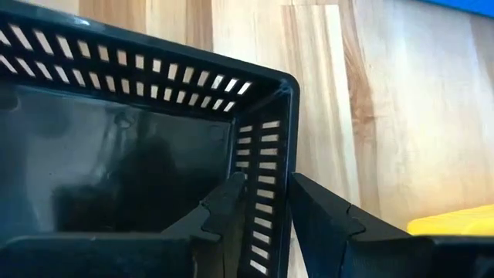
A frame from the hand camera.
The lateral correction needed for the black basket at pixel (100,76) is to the left.
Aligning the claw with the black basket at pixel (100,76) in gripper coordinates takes 8.1 cm left and 4.4 cm up.
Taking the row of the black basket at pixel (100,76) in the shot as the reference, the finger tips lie below it.
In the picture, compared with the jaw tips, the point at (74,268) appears lower.
